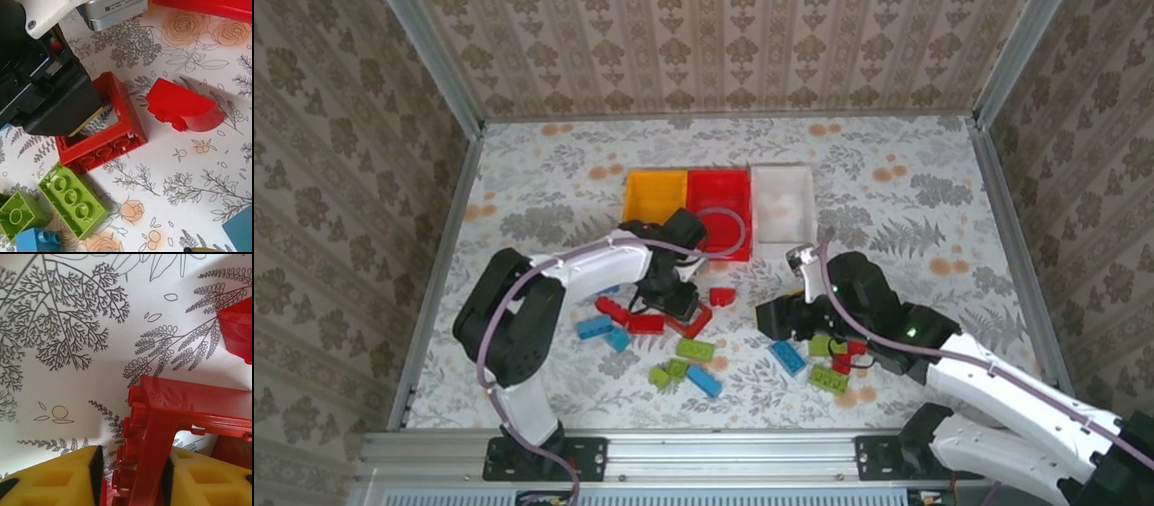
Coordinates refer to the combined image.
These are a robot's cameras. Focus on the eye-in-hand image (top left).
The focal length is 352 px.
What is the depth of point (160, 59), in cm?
29.8
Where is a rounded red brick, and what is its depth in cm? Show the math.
Pixel: (179, 106)
Edge pixels: (147, 94), (219, 125)
Size in pixels = √((219 - 147)² + (125 - 94)²) = 78 px
Actual size ≈ 5.6 cm
Distance from the camera = focal length × actual size / size in pixels = 352 × 5.6 / 78 = 25.3 cm
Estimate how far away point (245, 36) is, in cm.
26.6
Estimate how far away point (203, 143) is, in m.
0.255
